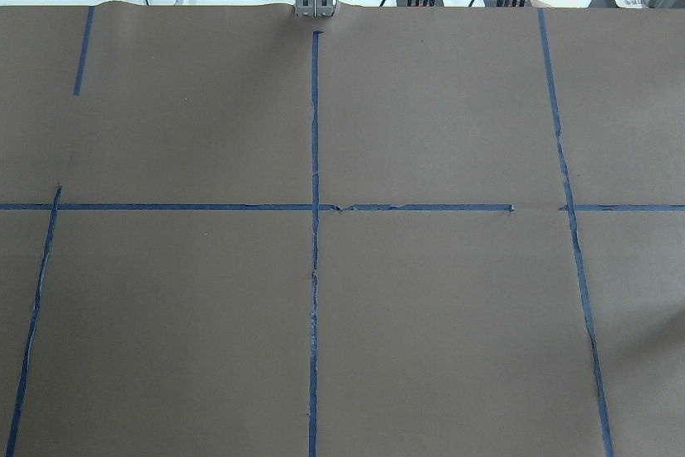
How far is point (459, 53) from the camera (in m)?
1.009
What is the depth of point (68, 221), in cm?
88.7
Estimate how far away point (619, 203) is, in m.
0.899
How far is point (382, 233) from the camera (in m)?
0.887
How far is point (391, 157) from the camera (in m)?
0.934
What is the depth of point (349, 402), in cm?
79.2
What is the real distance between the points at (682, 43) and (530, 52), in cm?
27.8
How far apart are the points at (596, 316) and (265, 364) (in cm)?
48.5
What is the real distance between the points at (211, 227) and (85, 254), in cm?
19.2
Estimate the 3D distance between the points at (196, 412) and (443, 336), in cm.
36.3
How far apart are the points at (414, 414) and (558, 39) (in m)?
0.715
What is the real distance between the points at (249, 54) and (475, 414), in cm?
70.2
